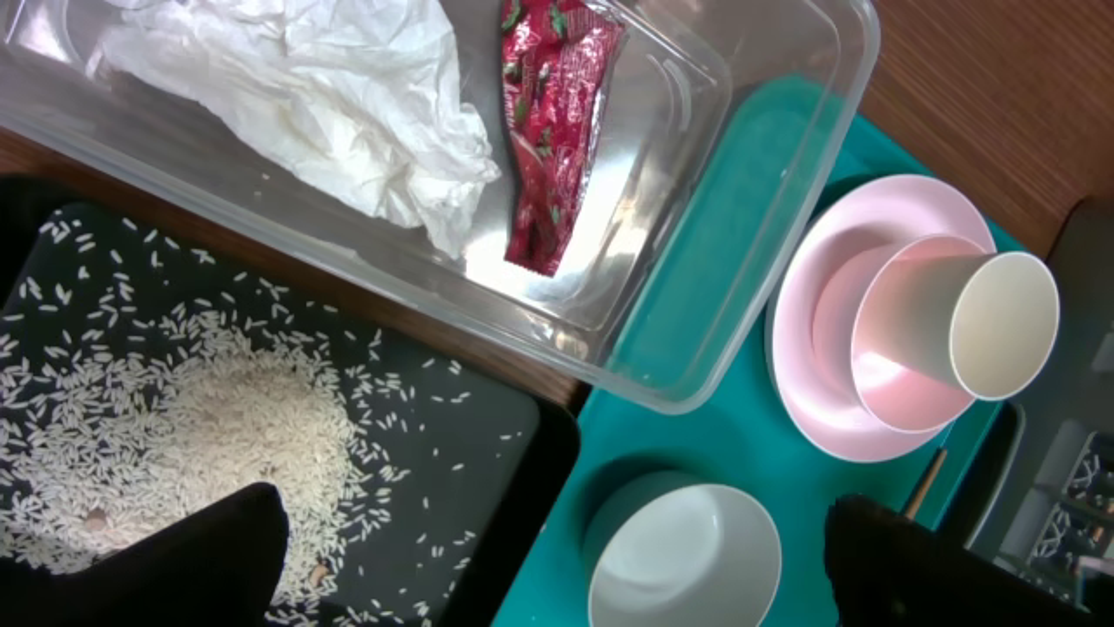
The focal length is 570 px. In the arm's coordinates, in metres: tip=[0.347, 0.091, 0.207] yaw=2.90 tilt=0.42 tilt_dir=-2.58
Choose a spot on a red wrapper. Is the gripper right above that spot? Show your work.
Red wrapper: at (559, 35)
Spot straight below the gripper: (439, 321)
Gap right in the image ≈ 0.054 m
Gap up in the image ≈ 0.134 m
Image right, in the arm's axes = (cos(yaw), sin(yaw)) = (cos(2.90), sin(2.90)) = (-0.971, 0.239)
Image up, in the arm's axes = (-sin(yaw), cos(yaw)) = (-0.239, -0.971)
Move = gap right × image right + gap up × image up = 0.054 × (-0.971, 0.239) + 0.134 × (-0.239, -0.971) = (-0.084, -0.117) m
Target = tip + move = (0.347, 0.091) + (-0.084, -0.117) = (0.263, -0.026) m
Distance to move = √((-0.084)² + (-0.117)²) = 0.144 m
Lined up (within 0.02 m)? 0.144 ≥ 0.02, so no
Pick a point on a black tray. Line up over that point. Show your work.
Black tray: at (493, 498)
Spot straight below the gripper: (439, 321)
Gap right in the image ≈ 0.029 m
Gap up in the image ≈ -0.107 m
Image right, in the arm's axes = (cos(yaw), sin(yaw)) = (cos(2.90), sin(2.90)) = (-0.971, 0.239)
Image up, in the arm's axes = (-sin(yaw), cos(yaw)) = (-0.239, -0.971)
Move = gap right × image right + gap up × image up = 0.029 × (-0.971, 0.239) + (-0.107) × (-0.239, -0.971) = (-0.003, 0.111) m
Target = tip + move = (0.347, 0.091) + (-0.003, 0.111) = (0.344, 0.202) m
Distance to move = √((-0.003)² + 0.111²) = 0.111 m
Lined up before moving (within 0.02 m)? 0.111 ≥ 0.02, so no
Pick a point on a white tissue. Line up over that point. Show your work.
White tissue: at (326, 75)
Spot straight below the gripper: (439, 321)
Gap right in the image ≈ -0.046 m
Gap up in the image ≈ 0.108 m
Image right, in the arm's axes = (cos(yaw), sin(yaw)) = (cos(2.90), sin(2.90)) = (-0.971, 0.239)
Image up, in the arm's axes = (-sin(yaw), cos(yaw)) = (-0.239, -0.971)
Move = gap right × image right + gap up × image up = -0.046 × (-0.971, 0.239) + 0.108 × (-0.239, -0.971) = (0.019, -0.116) m
Target = tip + move = (0.347, 0.091) + (0.019, -0.116) = (0.366, -0.025) m
Distance to move = √(0.019² + (-0.116)²) = 0.118 m
Lined up before moving (within 0.02 m)? 0.118 ≥ 0.02, so no
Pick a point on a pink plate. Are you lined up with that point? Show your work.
Pink plate: at (902, 208)
Spot straight below the gripper: (439, 321)
Gap right in the image ≈ 0.291 m
Gap up in the image ≈ 0.063 m
Image right, in the arm's axes = (cos(yaw), sin(yaw)) = (cos(2.90), sin(2.90)) = (-0.971, 0.239)
Image up, in the arm's axes = (-sin(yaw), cos(yaw)) = (-0.239, -0.971)
Move = gap right × image right + gap up × image up = 0.291 × (-0.971, 0.239) + 0.063 × (-0.239, -0.971) = (-0.298, 0.008) m
Target = tip + move = (0.347, 0.091) + (-0.298, 0.008) = (0.049, 0.099) m
Distance to move = √((-0.298)² + 0.008²) = 0.298 m
Lined up (within 0.02 m)? 0.298 ≥ 0.02, so no
